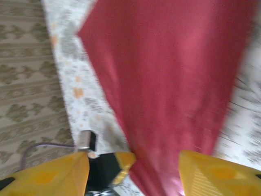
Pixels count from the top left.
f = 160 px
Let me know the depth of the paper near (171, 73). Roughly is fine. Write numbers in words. twenty centimetres
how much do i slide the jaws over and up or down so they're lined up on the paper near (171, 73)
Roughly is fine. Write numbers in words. five centimetres right, one centimetre up
